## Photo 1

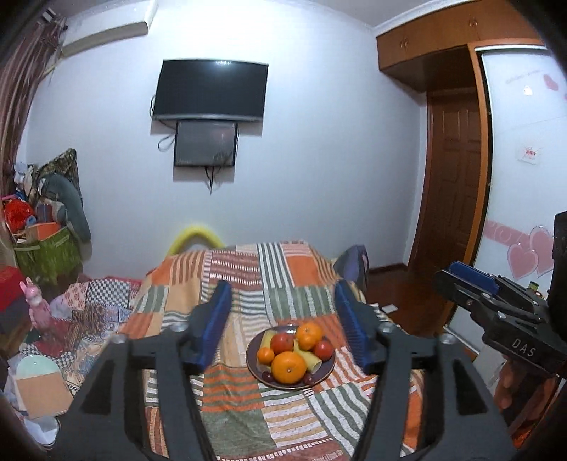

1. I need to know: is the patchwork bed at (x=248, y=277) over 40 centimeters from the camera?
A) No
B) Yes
B
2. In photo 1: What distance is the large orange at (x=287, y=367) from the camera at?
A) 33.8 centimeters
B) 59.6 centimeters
A
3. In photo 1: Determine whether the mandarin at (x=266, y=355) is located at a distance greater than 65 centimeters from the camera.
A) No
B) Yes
A
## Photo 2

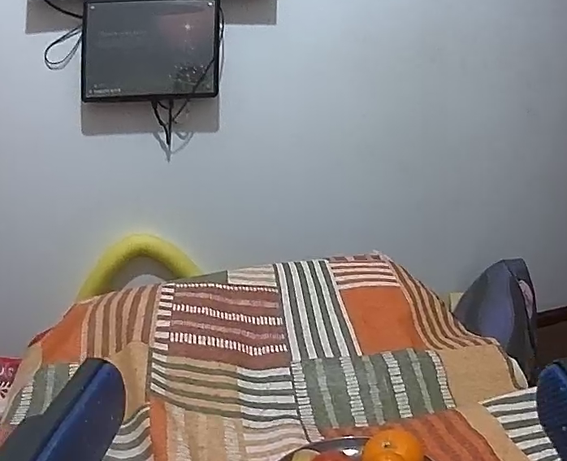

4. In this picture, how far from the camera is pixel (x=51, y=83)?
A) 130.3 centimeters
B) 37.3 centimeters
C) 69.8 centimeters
A
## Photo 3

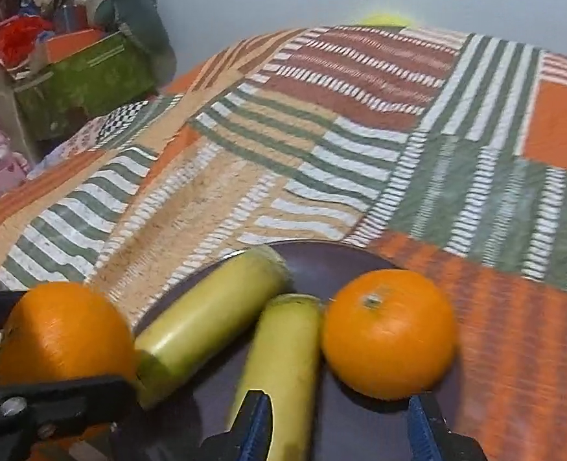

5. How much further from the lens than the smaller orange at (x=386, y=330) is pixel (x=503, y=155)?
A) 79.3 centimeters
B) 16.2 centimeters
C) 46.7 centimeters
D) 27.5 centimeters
B
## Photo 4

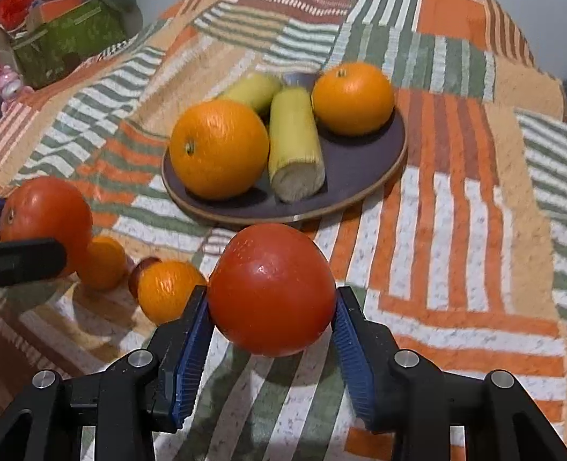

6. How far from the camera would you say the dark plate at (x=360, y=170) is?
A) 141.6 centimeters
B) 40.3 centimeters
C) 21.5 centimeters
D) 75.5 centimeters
C
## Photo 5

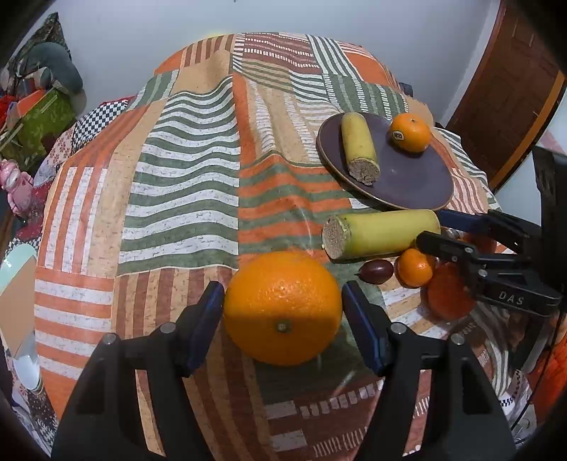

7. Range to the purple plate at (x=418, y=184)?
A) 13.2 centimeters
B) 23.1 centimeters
B
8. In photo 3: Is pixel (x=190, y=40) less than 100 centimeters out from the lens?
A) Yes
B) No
B
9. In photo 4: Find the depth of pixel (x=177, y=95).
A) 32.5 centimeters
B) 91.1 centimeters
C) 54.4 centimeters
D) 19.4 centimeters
A
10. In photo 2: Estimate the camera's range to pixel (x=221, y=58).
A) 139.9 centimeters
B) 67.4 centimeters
A
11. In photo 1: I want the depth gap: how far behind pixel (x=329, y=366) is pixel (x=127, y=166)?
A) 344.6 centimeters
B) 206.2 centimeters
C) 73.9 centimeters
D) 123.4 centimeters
C
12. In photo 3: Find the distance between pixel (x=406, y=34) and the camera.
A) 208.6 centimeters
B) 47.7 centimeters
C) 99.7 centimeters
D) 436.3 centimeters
B
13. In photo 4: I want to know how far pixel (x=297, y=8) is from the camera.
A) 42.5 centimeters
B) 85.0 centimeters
A
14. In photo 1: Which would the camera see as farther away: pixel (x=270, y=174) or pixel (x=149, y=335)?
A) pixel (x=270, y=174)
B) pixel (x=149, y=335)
A
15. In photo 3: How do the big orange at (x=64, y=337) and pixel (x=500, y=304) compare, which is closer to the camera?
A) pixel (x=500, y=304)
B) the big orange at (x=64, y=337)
B
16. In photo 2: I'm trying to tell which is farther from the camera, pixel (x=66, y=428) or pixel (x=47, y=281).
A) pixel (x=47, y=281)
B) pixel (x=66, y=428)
A
